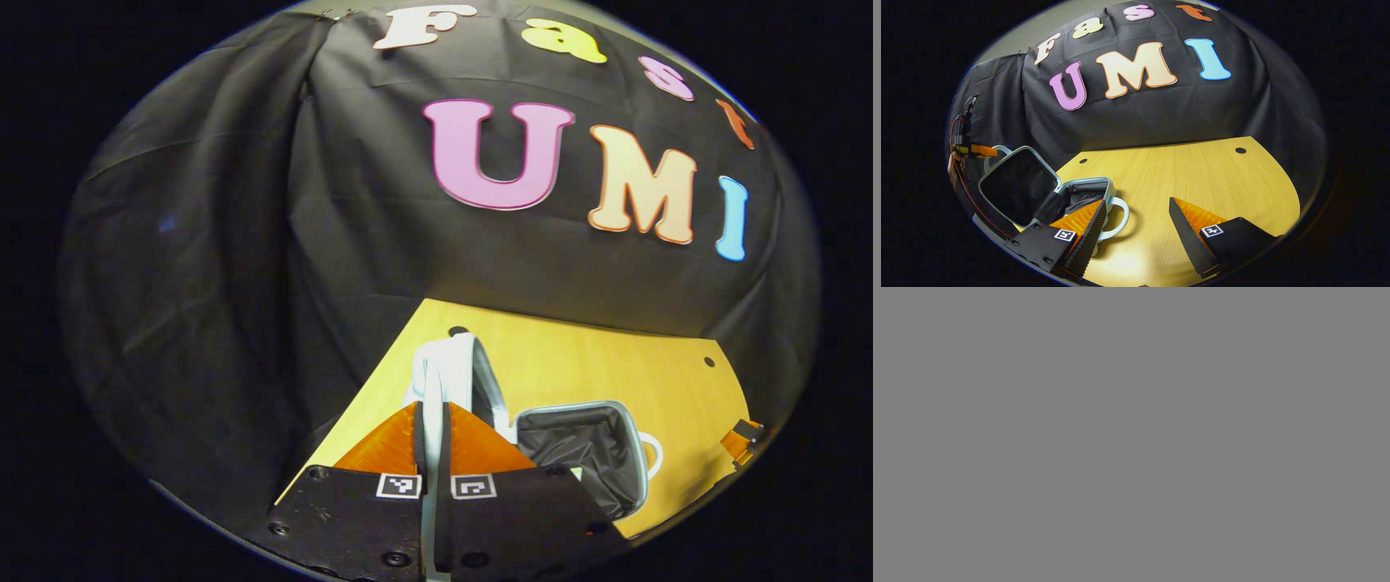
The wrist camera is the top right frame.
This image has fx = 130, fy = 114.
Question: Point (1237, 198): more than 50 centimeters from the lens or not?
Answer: No.

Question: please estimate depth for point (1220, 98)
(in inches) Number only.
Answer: 19.5

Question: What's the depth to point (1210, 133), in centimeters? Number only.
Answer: 60.2

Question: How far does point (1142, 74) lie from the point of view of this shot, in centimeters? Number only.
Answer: 52.9

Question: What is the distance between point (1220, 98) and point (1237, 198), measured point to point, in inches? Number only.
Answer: 20.9

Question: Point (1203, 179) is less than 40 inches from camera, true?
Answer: Yes.

